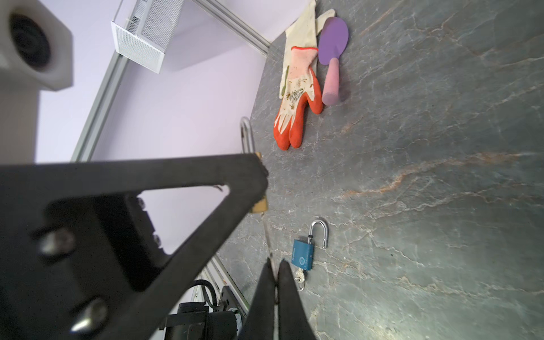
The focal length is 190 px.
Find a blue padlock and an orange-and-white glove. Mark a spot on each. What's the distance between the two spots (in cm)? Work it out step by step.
Blue padlock: pixel (303, 249), depth ≈ 29.6 cm
Orange-and-white glove: pixel (303, 90), depth ≈ 40.9 cm
Gap across the image ≈ 27.3 cm
Depth gap = 40.9 − 29.6 = 11.3 cm
Distance = √(gap across the image² + depth gap²) = √(27.3² + 11.3²) = 29.5 cm
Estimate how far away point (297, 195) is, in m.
0.357
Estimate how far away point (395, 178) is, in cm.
22.7
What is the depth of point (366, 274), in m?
0.224
